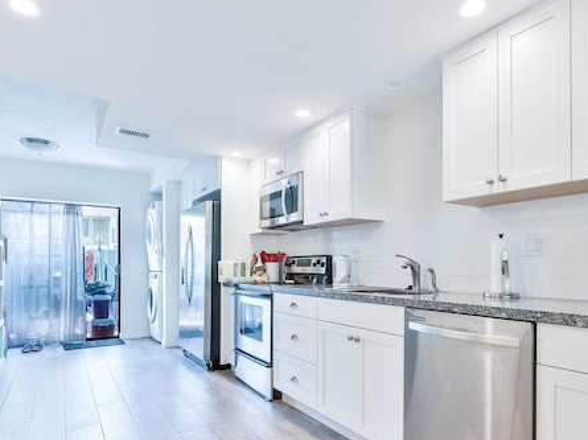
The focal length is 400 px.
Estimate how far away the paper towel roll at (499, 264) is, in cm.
208.2
